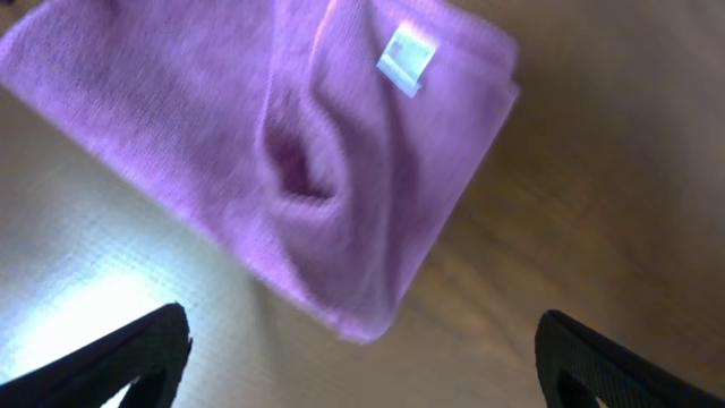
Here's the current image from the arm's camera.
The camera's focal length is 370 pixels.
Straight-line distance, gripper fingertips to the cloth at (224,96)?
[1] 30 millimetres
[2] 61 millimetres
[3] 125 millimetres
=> [3]
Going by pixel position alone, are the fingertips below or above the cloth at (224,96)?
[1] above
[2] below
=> [2]
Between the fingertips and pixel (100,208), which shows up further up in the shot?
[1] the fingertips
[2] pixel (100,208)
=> [2]
